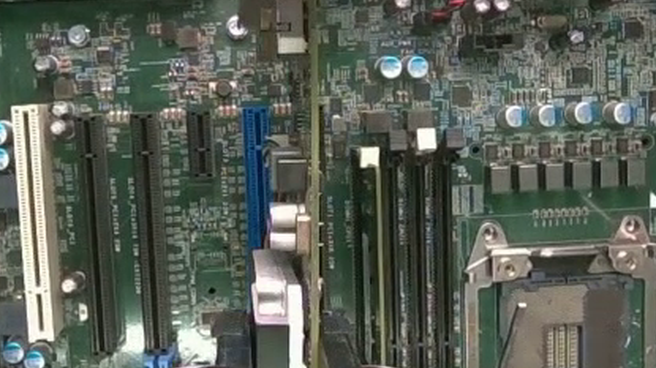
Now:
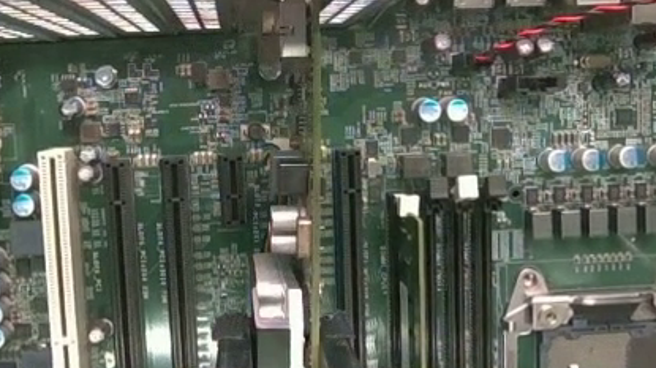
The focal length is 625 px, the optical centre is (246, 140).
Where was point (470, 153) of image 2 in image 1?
[431, 111]
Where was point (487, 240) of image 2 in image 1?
[448, 195]
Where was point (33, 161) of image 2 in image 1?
[8, 116]
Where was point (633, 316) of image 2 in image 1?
[589, 269]
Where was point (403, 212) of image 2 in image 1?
[364, 164]
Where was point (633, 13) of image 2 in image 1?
out of view
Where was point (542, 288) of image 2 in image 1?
[502, 241]
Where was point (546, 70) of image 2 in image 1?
[504, 29]
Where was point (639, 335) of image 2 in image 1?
[595, 287]
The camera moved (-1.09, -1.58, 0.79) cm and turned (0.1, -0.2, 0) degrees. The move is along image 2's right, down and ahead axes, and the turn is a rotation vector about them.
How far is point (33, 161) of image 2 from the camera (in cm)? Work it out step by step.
Same point in image 1: (8, 116)
Lens distortion: small
Corrected for the turn = (8, 116) rotated by (-0.1, 0.2, 0) degrees = (11, 117)
Shift in y = 117 - 161 = -44 px
Pixels from centre = 117 - 140 = -23 px
Depth = (focal length * move down - pixels from centre * move ahead) / shift = (625 * (-1.58) - (-23) * 0.79) / (-44) = (-987.5 - (-18.17)) / (-44) = -969.33 / (-44) = 22.0 cm
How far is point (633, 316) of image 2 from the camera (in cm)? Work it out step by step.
Same point in image 1: (589, 269)
Lens distortion: small
Corrected for the turn = (589, 269) rotated by (-0.1, 0.2, 0) degrees = (592, 270)
Shift in y = 270 - 316 = -46 px
Pixels from centre = 270 - 140 = 130 px
Depth = (focal length * move down - pixels from centre * move ahead) / shift = (625 * (-1.58) - 130 * 0.79) / (-46) = (-987.5 - 102.7) / (-46) = -1090.2 / (-46) = 23.7 cm
